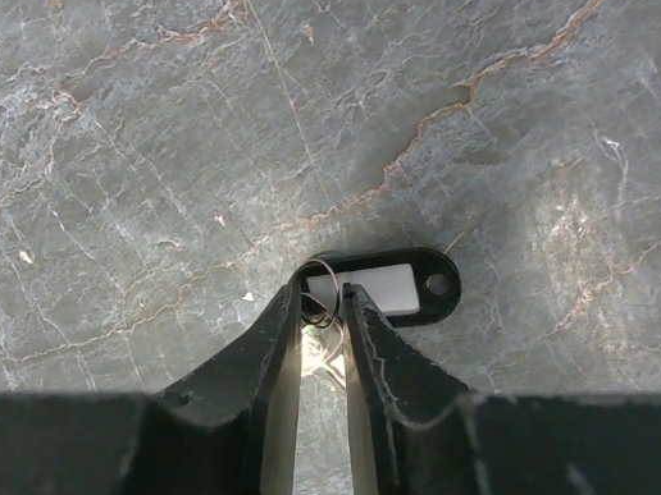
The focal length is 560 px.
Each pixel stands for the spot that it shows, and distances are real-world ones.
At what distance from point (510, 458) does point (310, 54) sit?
130mm

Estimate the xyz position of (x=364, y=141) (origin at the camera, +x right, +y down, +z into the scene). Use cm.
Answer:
(0.9, -2.8, 14.5)

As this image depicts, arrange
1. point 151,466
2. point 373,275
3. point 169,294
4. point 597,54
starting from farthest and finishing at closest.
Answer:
point 169,294 → point 373,275 → point 597,54 → point 151,466

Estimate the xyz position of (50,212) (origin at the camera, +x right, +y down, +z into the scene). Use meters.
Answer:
(-0.089, -0.011, 0.175)

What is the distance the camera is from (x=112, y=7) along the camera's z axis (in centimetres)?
15.5

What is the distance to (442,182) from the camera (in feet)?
0.468

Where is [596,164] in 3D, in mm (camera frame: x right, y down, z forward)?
(64, -20, 133)

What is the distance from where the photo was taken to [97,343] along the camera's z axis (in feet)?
0.595

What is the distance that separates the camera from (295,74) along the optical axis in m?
0.146

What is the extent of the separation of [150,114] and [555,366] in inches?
5.19

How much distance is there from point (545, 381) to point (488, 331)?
0.77 inches

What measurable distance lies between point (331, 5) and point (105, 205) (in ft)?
0.295

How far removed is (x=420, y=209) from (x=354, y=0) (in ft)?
0.183

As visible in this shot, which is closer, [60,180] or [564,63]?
[564,63]

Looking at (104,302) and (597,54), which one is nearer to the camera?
(597,54)

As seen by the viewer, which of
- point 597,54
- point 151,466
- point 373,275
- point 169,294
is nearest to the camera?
point 151,466

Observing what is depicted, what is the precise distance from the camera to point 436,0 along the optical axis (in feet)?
0.438

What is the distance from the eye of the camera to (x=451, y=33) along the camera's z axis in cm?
13.4

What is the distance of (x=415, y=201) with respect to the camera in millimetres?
145

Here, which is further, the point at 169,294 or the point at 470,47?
the point at 169,294

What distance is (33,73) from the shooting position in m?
0.166

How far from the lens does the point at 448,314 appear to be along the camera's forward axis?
0.147 metres

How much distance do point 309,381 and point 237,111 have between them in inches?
3.17
